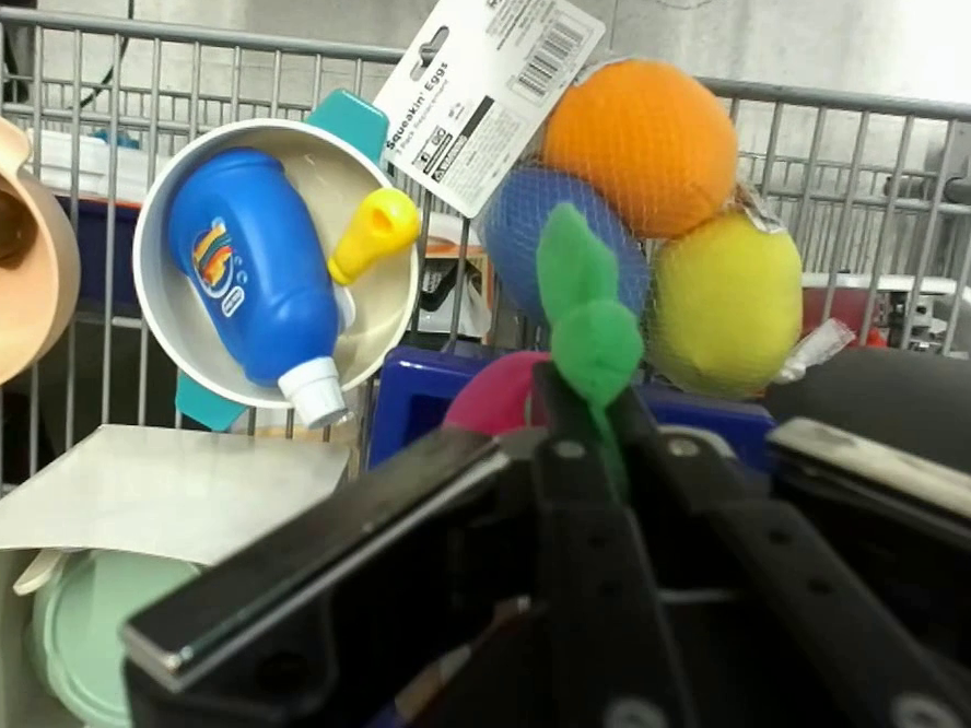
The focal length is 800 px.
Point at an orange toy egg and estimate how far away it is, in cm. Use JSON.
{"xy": [639, 133], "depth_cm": 33.1}
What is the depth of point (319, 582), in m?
0.094
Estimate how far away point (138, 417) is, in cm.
44.8
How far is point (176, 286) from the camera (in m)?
0.371
